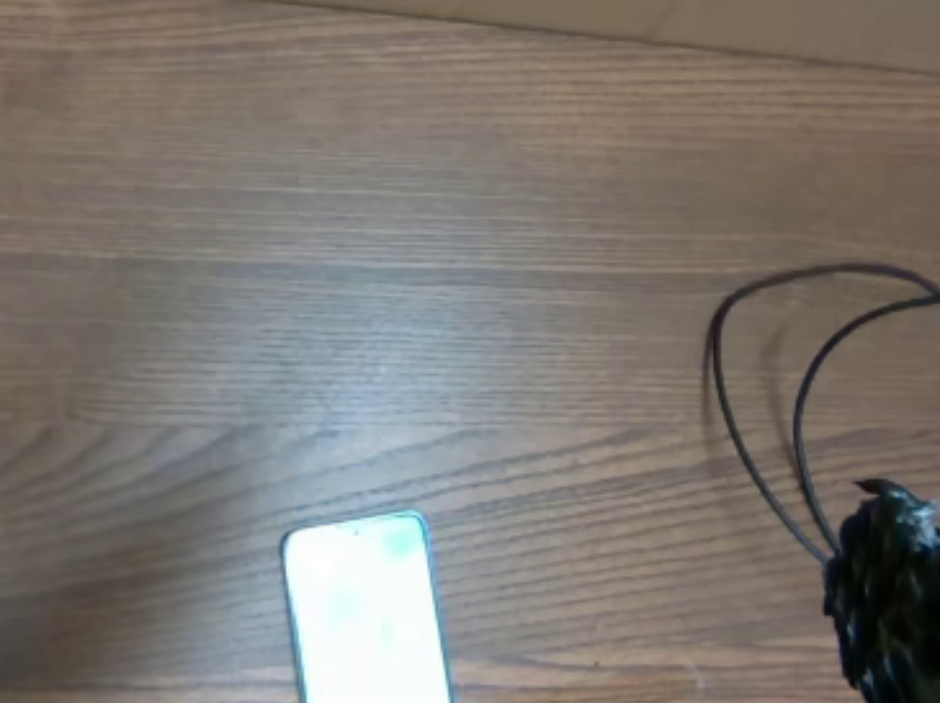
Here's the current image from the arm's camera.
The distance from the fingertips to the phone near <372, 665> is 369 mm.
